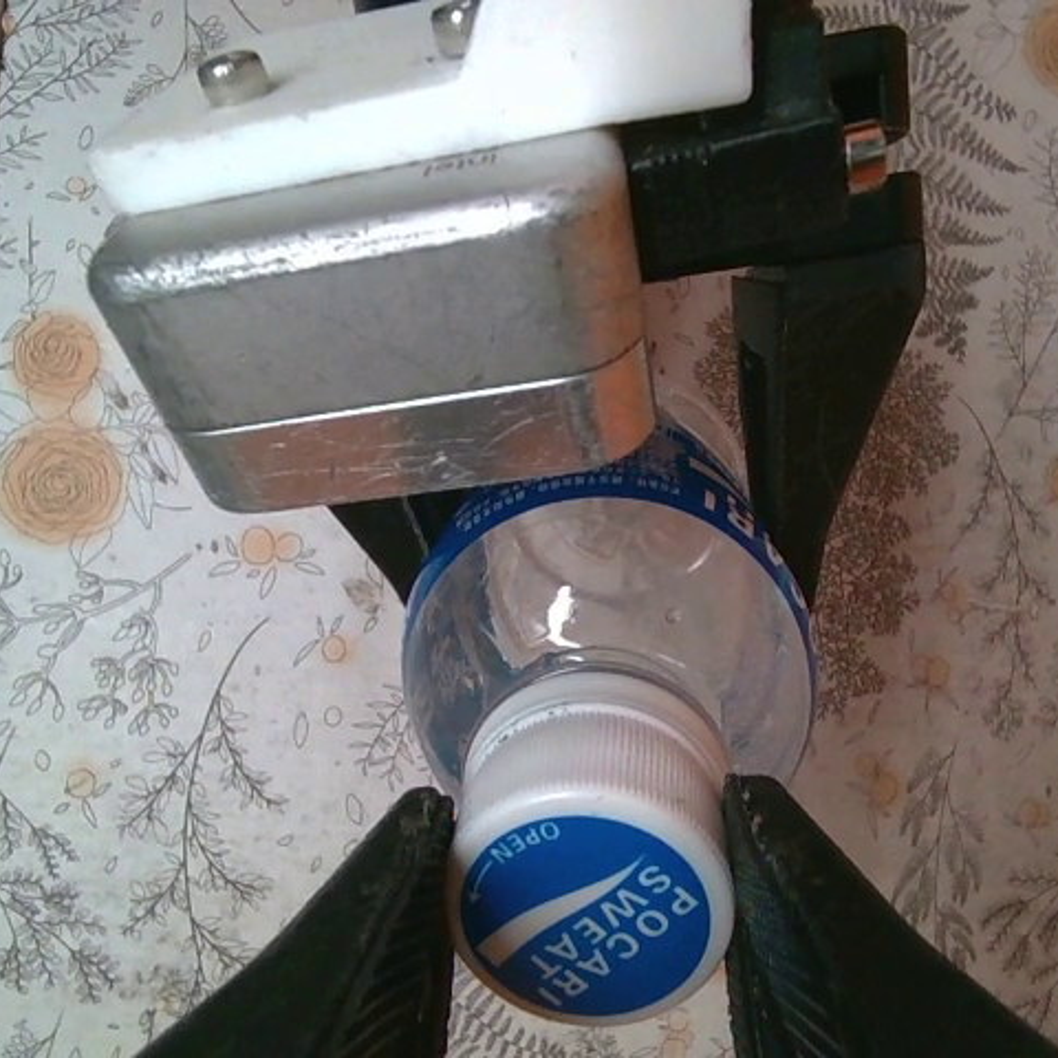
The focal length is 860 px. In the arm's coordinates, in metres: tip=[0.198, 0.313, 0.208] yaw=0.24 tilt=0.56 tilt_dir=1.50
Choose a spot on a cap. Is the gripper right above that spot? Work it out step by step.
Cap: at (589, 869)
Spot straight below the gripper: (583, 824)
Offset right in the image: about -0.001 m
Offset up in the image: about -0.001 m
Image right, in the arm's axes = (cos(yaw), sin(yaw)) = (cos(0.24), sin(0.24)) = (0.971, 0.238)
Image up, in the arm's axes = (-sin(yaw), cos(yaw)) = (-0.238, 0.971)
Move = offset right * image right + offset up * image up = -0.001 * (0.971, 0.238) + (-0.001) * (-0.238, 0.971) = (-0.001, -0.001) m
Goal = tip + move = (0.198, 0.313) + (-0.001, -0.001) = (0.197, 0.312) m
Distance to move = sqrt((-0.001)^2 + (-0.001)^2) = 0.001 m
Lined up (within 0.02 m)? 0.001 < 0.02, so yes
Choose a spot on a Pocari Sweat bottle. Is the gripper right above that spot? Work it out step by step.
Pocari Sweat bottle: at (609, 638)
Spot straight below the gripper: (583, 824)
Offset right in the image: about 0.006 m
Offset up in the image: about 0.020 m
Image right, in the arm's axes = (cos(yaw), sin(yaw)) = (cos(0.24), sin(0.24)) = (0.971, 0.238)
Image up, in the arm's axes = (-sin(yaw), cos(yaw)) = (-0.238, 0.971)
Move = offset right * image right + offset up * image up = 0.006 * (0.971, 0.238) + 0.020 * (-0.238, 0.971) = (0.001, 0.021) m
Goal = tip + move = (0.198, 0.313) + (0.001, 0.021) = (0.199, 0.334) m
Distance to move = sqrt(0.001^2 + 0.021^2) = 0.021 m
Lined up (within 0.02 m)? 0.021 >= 0.02, so no
